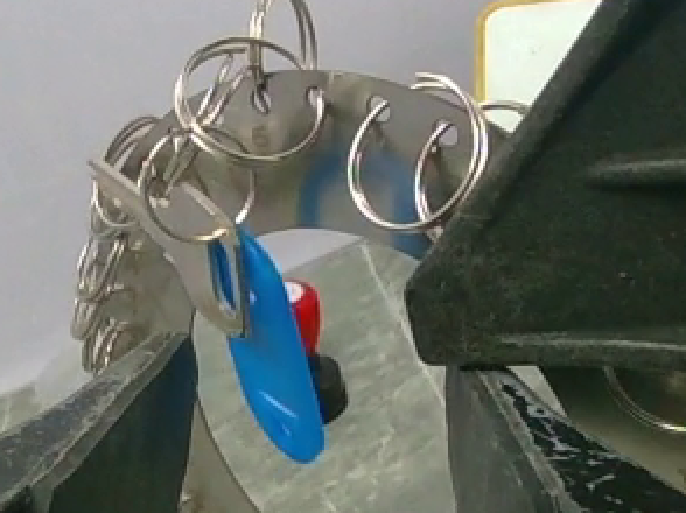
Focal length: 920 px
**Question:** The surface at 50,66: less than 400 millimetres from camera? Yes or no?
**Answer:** no

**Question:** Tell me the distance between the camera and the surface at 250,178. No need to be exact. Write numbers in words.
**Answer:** one hundred fifty millimetres

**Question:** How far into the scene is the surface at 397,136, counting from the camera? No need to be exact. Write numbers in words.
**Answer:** one hundred thirty-five millimetres

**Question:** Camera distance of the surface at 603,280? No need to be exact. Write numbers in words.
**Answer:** one hundred twelve millimetres

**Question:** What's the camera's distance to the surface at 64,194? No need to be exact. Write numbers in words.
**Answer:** five hundred eighty-eight millimetres

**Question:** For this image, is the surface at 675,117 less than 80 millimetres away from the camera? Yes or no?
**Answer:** no

